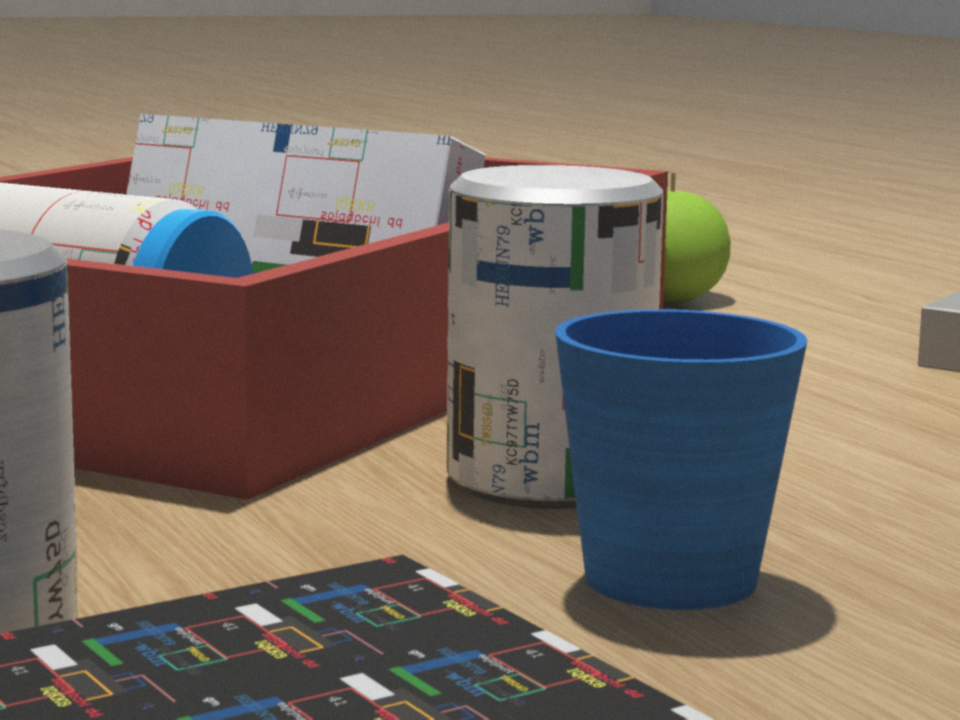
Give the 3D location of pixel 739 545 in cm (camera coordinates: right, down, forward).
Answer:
(7.6, 5.4, 54.1)

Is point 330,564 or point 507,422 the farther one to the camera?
point 507,422

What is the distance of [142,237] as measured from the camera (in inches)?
29.70

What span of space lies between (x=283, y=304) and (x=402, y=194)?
19.6cm

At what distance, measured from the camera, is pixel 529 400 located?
2.050 feet

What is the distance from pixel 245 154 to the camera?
87.2cm

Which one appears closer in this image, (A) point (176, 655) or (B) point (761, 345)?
(A) point (176, 655)

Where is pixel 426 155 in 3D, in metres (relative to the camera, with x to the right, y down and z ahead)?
(-0.024, -0.091, 0.829)

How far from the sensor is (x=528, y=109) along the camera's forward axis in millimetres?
2114

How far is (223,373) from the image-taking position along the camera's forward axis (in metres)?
0.636

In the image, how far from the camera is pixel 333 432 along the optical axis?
68.7cm

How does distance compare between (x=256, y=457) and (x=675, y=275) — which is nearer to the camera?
(x=256, y=457)

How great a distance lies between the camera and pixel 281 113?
2.020 metres

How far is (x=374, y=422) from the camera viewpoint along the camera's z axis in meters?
0.713

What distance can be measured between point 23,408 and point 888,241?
846 mm

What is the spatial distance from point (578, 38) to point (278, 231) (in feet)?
9.333

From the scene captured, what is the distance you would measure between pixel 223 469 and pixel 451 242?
11.1 centimetres
